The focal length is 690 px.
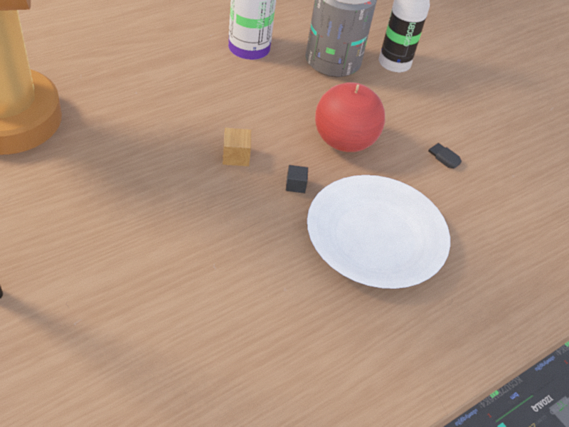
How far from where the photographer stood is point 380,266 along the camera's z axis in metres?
0.708

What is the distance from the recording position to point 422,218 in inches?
29.40

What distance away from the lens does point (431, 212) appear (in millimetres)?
748

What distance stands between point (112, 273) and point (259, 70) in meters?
0.361

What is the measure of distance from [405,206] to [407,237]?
4.0 cm

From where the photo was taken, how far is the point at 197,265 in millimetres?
687

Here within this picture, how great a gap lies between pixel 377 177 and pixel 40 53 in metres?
0.455

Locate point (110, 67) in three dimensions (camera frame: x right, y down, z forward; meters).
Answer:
(-0.220, -0.184, 0.869)

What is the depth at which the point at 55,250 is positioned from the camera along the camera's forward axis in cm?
68.0

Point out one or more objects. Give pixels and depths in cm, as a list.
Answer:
- block (237, 146): 76.0 cm
- plug (445, 156): 81.8 cm
- plate (378, 231): 73.8 cm

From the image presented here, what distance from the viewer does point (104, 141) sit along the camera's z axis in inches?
30.89

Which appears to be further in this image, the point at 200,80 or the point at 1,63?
the point at 200,80

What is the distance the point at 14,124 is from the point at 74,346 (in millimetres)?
266

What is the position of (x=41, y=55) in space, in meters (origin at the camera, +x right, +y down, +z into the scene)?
(-0.307, -0.199, 0.869)

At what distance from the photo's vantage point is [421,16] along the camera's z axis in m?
0.867

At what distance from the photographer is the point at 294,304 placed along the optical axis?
67.0 centimetres

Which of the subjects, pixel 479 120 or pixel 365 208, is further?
pixel 479 120

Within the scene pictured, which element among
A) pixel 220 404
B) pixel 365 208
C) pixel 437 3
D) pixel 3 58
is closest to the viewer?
pixel 220 404
